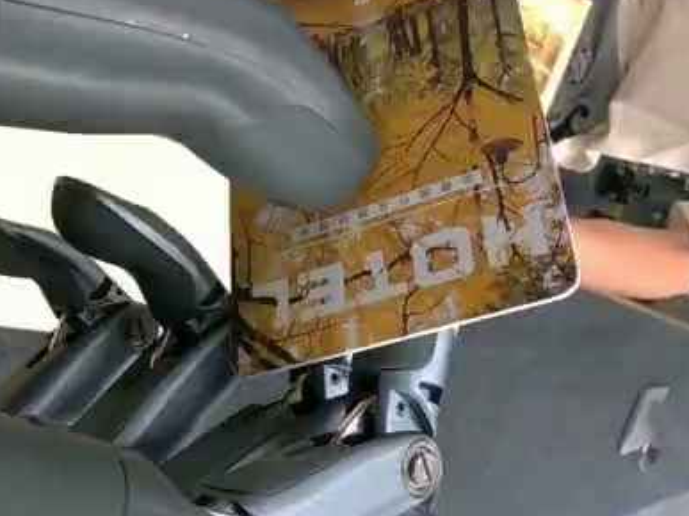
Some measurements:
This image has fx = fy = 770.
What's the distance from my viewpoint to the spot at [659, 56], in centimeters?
83.3
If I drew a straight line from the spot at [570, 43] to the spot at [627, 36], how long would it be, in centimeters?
34.5
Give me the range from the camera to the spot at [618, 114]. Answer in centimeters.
90.3
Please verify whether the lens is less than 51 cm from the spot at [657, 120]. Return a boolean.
False
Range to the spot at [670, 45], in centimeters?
81.9
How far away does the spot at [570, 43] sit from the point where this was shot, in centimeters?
58.1
